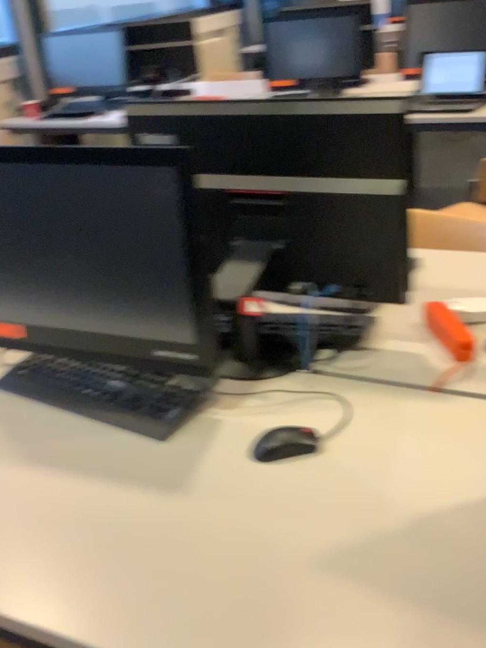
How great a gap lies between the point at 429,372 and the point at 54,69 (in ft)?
14.0

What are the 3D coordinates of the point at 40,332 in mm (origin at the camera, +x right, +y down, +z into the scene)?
(-401, 18, 1551)

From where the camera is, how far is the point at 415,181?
1.37m

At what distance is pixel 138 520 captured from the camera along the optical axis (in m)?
1.12

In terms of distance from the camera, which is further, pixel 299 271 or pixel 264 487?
pixel 299 271

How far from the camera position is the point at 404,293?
1709 mm

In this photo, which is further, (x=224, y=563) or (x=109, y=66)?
(x=109, y=66)

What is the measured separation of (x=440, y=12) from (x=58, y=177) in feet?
10.5

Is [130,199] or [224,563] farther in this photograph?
[130,199]

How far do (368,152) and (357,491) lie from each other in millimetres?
614

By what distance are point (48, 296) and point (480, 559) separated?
88 cm

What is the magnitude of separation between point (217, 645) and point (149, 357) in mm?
695

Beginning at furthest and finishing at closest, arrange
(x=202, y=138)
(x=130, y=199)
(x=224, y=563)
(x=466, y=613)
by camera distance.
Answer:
1. (x=202, y=138)
2. (x=130, y=199)
3. (x=224, y=563)
4. (x=466, y=613)

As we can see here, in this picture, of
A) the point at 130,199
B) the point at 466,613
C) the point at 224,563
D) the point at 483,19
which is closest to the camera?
the point at 466,613

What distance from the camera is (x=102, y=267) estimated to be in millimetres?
1374

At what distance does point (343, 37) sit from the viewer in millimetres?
4369

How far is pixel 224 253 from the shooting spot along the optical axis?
151 cm

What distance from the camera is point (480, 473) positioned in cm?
112

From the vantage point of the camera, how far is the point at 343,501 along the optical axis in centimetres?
110

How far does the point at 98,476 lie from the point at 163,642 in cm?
38

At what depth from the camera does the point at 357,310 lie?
163 cm

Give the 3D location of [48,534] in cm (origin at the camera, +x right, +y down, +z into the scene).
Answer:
(-28, 30, 111)

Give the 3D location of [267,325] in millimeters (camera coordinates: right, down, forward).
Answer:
(47, 3, 1468)
